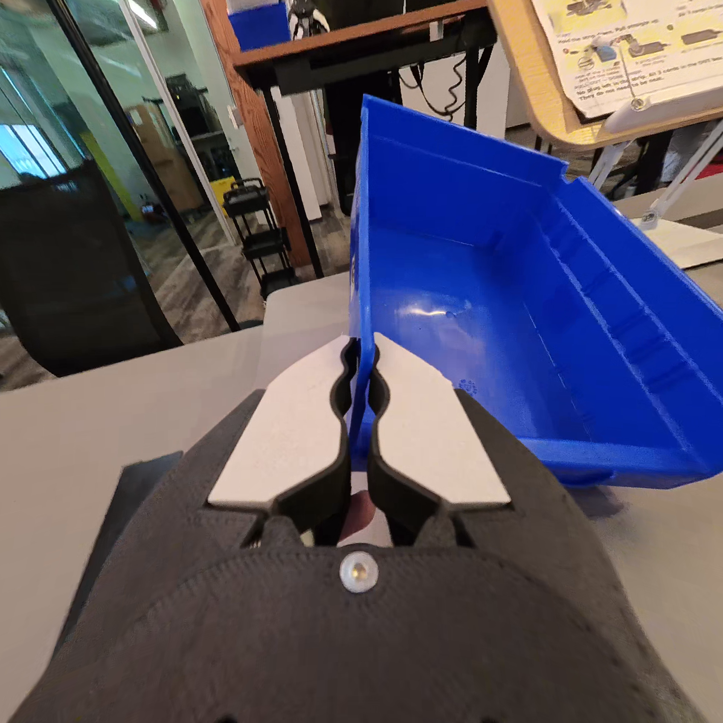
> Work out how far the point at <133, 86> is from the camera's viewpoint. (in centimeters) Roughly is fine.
346
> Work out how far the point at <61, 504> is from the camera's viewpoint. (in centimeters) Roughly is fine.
35
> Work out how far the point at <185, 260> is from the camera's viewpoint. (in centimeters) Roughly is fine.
359
